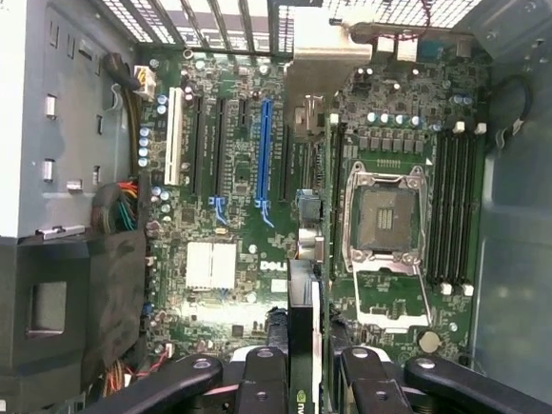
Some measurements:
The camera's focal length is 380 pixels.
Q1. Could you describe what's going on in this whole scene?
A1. The camera is looking down into an open computer case with a green circuit board inside. Black gripper fingers reach in from the bottom edge, with a thin upright card between them. Slots, a processor socket and bundles of coloured wires are visible around the case.

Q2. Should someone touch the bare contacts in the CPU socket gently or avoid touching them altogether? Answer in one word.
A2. Avoid

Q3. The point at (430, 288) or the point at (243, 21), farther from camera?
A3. point at (430, 288)

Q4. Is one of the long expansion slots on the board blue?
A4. Yes, one of the long expansion slots is blue.

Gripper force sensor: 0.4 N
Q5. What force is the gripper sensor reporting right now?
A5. 0.4 N

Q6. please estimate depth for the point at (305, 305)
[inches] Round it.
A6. 5

